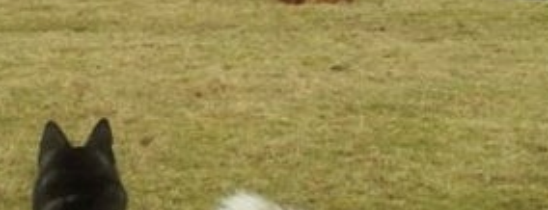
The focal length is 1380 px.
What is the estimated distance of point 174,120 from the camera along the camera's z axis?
48.6ft

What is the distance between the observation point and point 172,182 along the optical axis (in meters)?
12.5

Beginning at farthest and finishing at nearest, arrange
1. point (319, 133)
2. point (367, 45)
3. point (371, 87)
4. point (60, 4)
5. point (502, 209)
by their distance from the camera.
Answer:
point (60, 4), point (367, 45), point (371, 87), point (319, 133), point (502, 209)

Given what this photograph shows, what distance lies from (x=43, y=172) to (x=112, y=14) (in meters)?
17.7

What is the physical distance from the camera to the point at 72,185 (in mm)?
6228

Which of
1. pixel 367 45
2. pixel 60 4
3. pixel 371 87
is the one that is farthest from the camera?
pixel 60 4

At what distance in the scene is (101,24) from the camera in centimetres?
2286

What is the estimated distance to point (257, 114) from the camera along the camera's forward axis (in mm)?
15244

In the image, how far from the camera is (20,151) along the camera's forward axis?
43.9 feet

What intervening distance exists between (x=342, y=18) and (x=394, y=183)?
12023 mm

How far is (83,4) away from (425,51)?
7476mm

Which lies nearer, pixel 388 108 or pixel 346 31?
pixel 388 108

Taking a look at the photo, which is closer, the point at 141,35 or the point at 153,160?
the point at 153,160

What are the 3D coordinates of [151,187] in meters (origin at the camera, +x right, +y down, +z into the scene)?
(-1.09, 0.74, 12.25)

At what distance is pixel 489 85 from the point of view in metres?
17.5

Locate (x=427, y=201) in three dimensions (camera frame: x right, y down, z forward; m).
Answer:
(1.34, 0.85, 12.26)

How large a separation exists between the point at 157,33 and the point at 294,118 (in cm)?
717

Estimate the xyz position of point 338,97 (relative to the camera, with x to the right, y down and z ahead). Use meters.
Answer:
(0.75, -0.09, 16.31)

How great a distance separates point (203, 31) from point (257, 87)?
225 inches

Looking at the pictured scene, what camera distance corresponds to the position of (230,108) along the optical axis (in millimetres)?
15443

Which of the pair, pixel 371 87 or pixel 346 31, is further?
pixel 346 31

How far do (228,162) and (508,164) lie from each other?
270 centimetres

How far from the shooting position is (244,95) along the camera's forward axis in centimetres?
1636
